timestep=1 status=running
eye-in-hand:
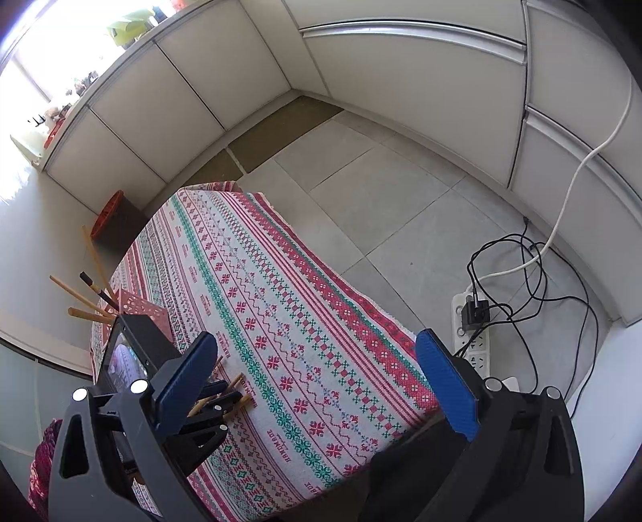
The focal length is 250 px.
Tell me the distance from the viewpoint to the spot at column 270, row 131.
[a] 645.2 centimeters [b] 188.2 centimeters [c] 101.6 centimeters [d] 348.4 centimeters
c
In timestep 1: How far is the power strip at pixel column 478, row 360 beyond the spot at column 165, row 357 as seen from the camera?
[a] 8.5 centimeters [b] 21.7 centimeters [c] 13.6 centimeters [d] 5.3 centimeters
b
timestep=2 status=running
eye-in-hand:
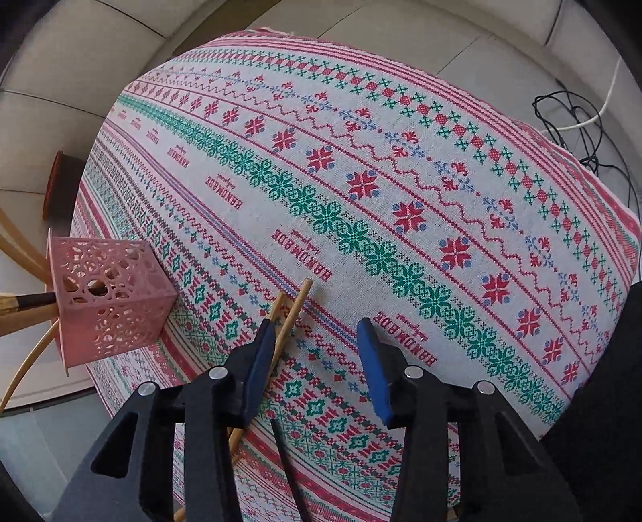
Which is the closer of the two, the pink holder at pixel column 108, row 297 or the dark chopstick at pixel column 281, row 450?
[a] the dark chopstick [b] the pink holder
b
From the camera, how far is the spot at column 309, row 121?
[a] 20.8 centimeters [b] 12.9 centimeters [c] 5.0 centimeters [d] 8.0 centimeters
b
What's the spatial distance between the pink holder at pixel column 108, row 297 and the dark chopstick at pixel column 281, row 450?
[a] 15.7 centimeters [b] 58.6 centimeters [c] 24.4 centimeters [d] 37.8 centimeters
a
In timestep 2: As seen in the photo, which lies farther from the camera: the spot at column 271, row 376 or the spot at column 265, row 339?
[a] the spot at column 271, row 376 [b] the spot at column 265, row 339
a
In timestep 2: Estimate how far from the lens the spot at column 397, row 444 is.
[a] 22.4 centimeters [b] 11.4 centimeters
b
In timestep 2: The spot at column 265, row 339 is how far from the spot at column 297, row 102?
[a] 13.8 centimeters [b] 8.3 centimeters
a
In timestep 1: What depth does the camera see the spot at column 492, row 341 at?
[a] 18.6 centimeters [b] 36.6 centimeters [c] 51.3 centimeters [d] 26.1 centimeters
b
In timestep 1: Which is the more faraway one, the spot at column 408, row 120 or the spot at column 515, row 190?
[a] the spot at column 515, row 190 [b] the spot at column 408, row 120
b
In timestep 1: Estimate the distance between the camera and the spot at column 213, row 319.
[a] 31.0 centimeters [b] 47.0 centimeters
a
